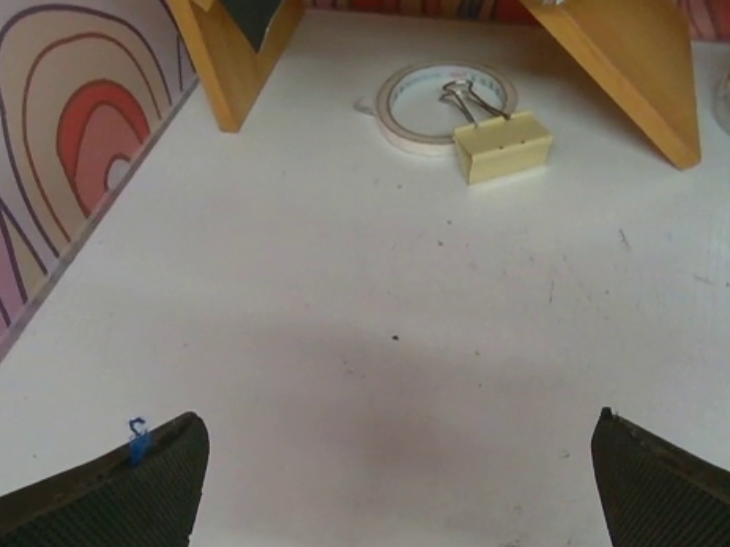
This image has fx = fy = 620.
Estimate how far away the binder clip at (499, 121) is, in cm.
38.6
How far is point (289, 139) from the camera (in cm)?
40.6
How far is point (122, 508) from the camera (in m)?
0.104
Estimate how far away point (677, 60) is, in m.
0.394
